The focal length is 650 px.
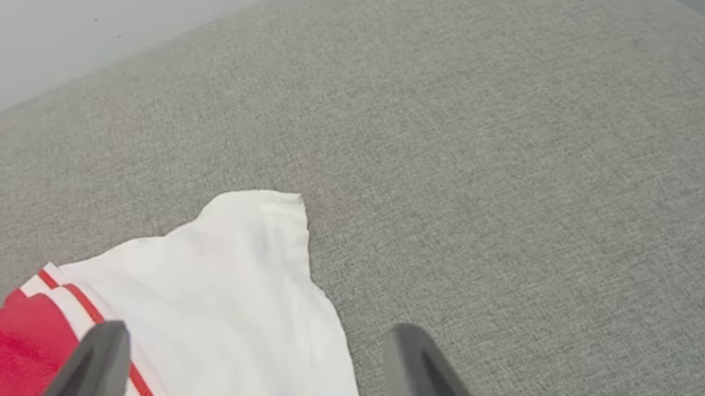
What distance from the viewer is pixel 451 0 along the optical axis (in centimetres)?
40.3

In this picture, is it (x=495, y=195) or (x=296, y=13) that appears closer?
(x=495, y=195)

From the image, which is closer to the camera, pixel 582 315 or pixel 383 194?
pixel 582 315

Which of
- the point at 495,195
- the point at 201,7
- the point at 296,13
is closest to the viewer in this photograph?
the point at 495,195

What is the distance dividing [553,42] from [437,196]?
126 millimetres

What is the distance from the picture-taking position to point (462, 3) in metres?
0.399

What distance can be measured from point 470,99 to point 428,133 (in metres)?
0.031

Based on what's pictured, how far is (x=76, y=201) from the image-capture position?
0.317 m

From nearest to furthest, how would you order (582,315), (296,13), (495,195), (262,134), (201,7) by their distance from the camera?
(582,315) → (495,195) → (262,134) → (296,13) → (201,7)

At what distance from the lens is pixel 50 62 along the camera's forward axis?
0.591 metres

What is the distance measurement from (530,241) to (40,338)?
0.610 ft

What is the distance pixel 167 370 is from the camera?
8.71 inches

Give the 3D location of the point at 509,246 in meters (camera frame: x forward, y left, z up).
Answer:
(0.265, -0.060, -0.019)

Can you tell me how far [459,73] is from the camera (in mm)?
347

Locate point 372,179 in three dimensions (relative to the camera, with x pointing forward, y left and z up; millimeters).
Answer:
(298, -8, 8)

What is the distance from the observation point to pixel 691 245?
10.24 inches

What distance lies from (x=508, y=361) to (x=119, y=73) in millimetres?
312

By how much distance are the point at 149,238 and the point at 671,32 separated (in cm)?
27.9

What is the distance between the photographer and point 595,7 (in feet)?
1.251

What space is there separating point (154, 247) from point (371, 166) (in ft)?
0.342

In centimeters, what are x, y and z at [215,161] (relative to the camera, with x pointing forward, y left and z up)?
(32.1, 6.8, 1.9)

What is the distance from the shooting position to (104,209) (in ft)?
1.014

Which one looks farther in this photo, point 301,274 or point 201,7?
point 201,7
